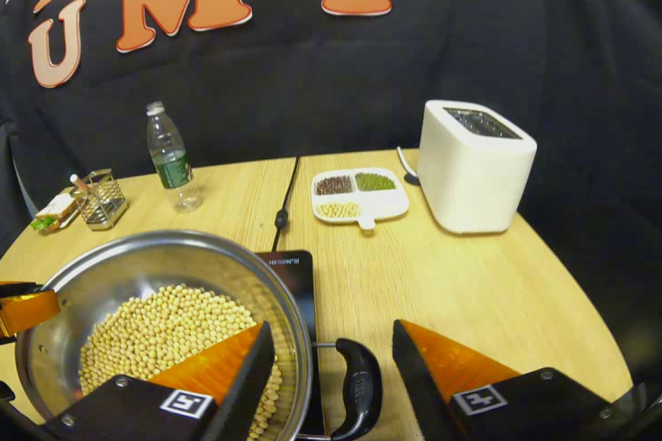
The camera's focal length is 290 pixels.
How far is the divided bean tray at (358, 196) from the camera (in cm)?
47.0
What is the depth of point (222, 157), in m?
0.716
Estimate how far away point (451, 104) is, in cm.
41.2
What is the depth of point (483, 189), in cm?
31.4
